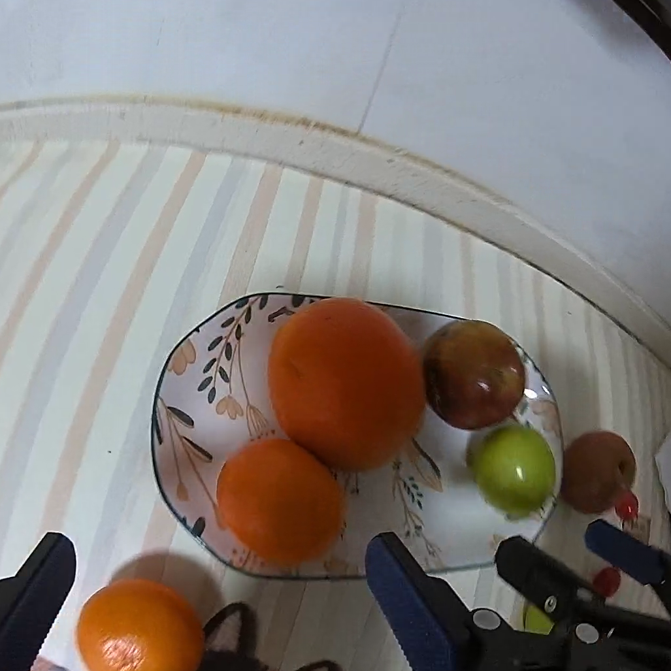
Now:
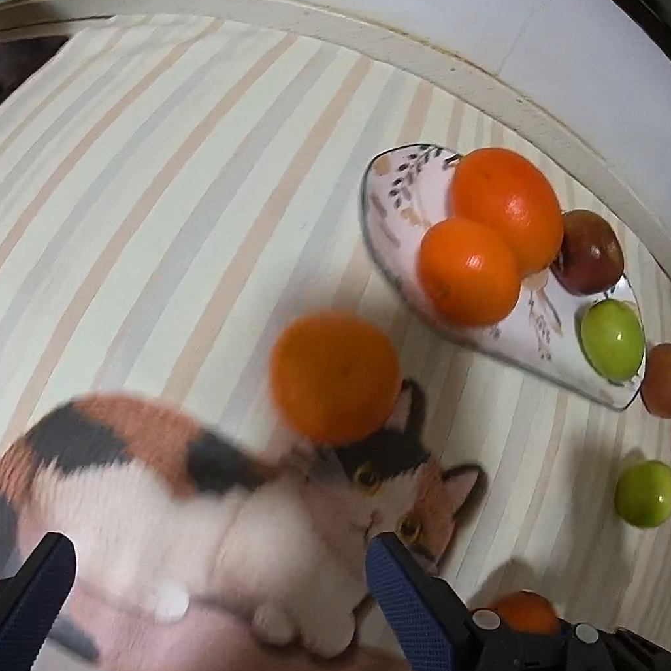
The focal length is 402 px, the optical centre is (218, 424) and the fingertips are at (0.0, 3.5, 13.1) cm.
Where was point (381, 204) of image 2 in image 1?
[185, 412]
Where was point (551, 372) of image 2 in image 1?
[415, 554]
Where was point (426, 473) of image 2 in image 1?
out of view
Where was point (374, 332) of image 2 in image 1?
[172, 597]
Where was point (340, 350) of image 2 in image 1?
[138, 623]
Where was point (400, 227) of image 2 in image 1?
[214, 429]
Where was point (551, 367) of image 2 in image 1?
[420, 546]
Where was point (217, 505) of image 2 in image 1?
out of view
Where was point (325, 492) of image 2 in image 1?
out of view
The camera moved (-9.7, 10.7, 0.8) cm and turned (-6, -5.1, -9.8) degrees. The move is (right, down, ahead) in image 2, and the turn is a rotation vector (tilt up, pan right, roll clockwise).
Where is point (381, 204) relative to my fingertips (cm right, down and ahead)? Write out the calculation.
Match in image 1: (185, 412)
Lens distortion: too large to triangulate
Depth: about 20.9 cm
Right of the camera: about 10.2 cm
Down from the camera: about -13.7 cm
From the fingertips = (right, down, depth) - fingertips = (10.2, -13.7, 20.9) - (0.0, 3.5, 13.1) = (10.2, -17.2, 7.8) cm
Would closing now pinch that exact spot? no
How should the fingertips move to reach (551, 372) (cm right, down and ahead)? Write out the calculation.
Match in image 1: (415, 554)
Lens distortion: too large to triangulate
Depth: about 19.1 cm
Right of the camera: about 21.4 cm
Down from the camera: about -3.3 cm
From the fingertips = (right, down, depth) - fingertips = (21.4, -3.3, 19.1) - (0.0, 3.5, 13.1) = (21.4, -6.8, 6.0) cm
Would closing now pinch that exact spot? no
